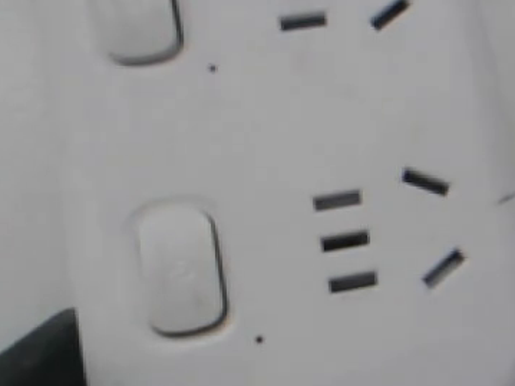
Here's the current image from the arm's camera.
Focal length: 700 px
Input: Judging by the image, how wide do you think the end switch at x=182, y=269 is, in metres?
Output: 0.011 metres.
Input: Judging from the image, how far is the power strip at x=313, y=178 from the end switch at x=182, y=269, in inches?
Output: 0.9 inches.
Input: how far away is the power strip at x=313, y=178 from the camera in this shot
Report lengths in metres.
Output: 0.107 metres.
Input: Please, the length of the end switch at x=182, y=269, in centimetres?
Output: 1.9 centimetres.
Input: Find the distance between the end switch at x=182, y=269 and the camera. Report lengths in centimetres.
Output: 10.2 centimetres.
